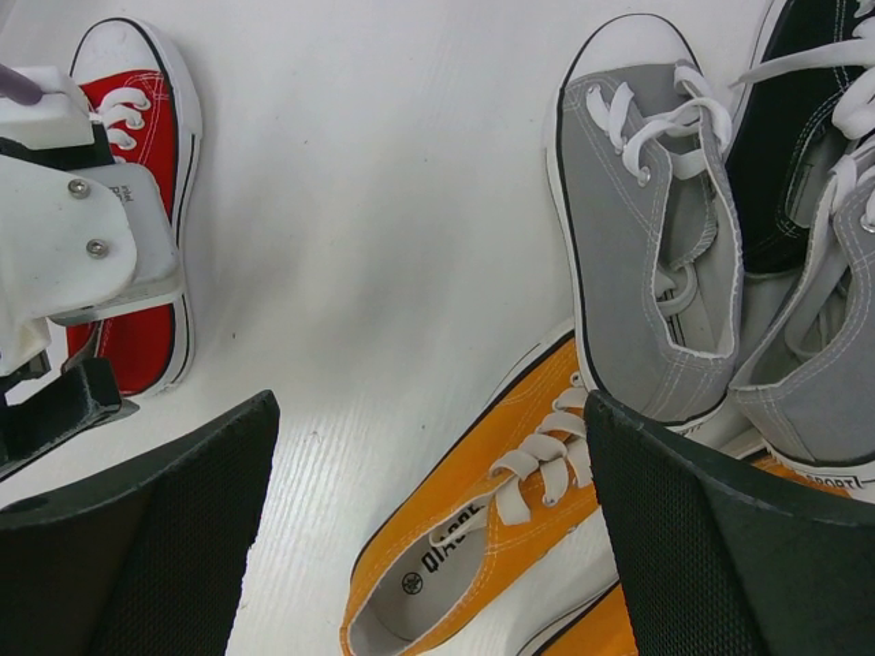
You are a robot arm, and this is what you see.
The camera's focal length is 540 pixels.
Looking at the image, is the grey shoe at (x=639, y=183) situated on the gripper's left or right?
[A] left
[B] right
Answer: [B] right
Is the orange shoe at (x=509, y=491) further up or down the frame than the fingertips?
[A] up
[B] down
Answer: [B] down
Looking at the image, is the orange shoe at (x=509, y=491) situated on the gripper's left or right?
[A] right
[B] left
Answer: [A] right
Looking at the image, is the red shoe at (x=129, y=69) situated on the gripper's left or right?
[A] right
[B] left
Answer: [B] left
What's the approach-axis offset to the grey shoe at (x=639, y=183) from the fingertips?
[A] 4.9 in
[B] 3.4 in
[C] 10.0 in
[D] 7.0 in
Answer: [A] 4.9 in
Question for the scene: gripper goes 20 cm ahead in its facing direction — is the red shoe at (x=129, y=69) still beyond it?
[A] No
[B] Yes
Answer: [B] Yes
